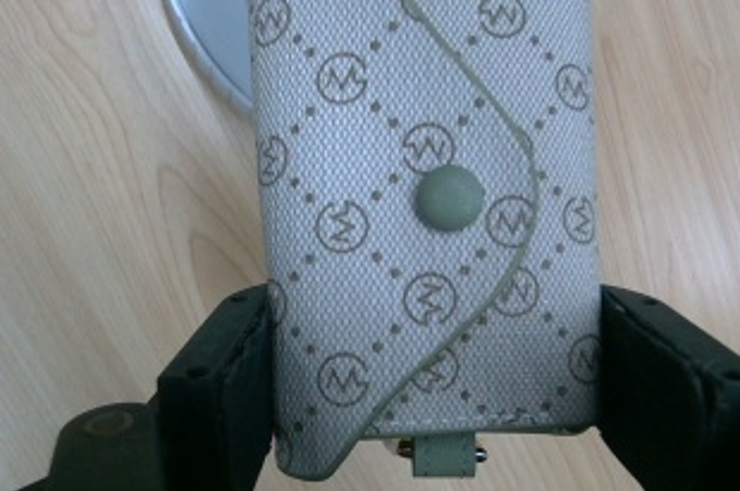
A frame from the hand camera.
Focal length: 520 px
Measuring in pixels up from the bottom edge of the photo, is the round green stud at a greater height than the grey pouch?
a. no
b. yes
a

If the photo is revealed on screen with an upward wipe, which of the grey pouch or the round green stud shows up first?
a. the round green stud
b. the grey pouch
a

